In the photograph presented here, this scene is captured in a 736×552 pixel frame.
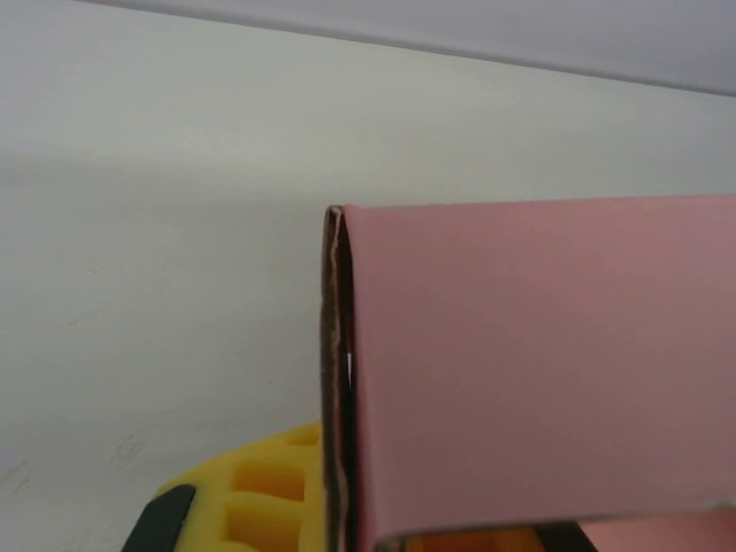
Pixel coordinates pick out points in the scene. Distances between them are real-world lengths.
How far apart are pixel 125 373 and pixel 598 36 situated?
0.591 m

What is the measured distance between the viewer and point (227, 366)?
0.251m

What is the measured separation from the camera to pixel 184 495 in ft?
0.229

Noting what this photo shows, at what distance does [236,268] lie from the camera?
285 millimetres

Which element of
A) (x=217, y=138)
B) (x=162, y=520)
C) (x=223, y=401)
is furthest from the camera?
(x=217, y=138)

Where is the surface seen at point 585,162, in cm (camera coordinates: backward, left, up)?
(-43.5, -21.5, 11.0)

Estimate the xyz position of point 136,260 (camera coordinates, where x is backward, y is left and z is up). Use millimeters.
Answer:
(-272, 139, 9)

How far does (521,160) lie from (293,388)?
29.7cm

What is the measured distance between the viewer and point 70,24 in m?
0.375

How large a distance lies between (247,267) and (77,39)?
0.854 ft

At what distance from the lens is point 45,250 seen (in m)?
0.263

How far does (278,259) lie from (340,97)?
186 mm

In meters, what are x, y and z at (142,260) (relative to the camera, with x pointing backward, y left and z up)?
(-0.273, 0.136, 0.009)

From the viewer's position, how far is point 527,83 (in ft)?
1.605

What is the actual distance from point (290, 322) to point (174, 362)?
2.69 inches

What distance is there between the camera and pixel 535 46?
0.521 metres

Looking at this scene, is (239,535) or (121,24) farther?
(121,24)

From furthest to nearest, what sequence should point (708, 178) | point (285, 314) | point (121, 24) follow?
point (708, 178), point (121, 24), point (285, 314)

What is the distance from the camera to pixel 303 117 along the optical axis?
0.377 meters

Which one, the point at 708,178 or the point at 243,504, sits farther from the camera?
the point at 708,178

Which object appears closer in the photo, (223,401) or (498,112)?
(223,401)

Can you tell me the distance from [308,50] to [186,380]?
0.335 m

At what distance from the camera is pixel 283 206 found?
321 mm
